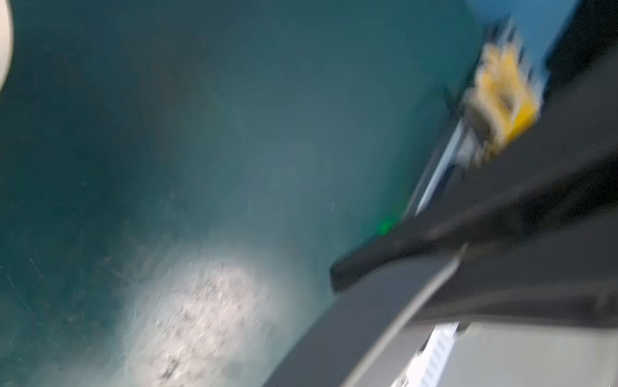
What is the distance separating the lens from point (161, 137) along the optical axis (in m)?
0.242

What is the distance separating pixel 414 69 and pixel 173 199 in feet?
0.984

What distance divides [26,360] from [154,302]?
8.0cm

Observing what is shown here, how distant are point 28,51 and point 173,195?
4.39 inches

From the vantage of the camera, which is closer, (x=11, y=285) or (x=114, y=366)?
(x=11, y=285)

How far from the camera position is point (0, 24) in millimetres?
185

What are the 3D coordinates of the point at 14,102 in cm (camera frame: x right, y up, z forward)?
(-16.2, 4.9, 18.6)

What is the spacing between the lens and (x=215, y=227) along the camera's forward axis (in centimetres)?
26.0

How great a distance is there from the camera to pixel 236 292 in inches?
10.38

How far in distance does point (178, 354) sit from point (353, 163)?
0.729ft

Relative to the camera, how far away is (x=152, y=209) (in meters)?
0.230

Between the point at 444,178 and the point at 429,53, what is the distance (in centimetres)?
12.3

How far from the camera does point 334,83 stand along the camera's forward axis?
0.361 m

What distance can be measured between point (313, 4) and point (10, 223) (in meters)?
0.289

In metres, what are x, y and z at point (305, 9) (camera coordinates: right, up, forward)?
(-0.009, 0.139, 0.348)

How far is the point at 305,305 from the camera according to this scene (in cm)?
30.6

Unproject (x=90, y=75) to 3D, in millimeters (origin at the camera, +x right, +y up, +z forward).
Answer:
(-133, 68, 217)

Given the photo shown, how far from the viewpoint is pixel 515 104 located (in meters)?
0.518

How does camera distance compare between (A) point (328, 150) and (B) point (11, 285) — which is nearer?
(B) point (11, 285)

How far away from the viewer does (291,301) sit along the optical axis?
297 millimetres

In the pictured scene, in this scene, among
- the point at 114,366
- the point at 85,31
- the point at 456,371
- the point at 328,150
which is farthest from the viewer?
the point at 456,371

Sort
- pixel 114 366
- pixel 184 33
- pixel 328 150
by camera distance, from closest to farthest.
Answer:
pixel 114 366 → pixel 184 33 → pixel 328 150

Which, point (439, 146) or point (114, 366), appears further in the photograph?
point (439, 146)
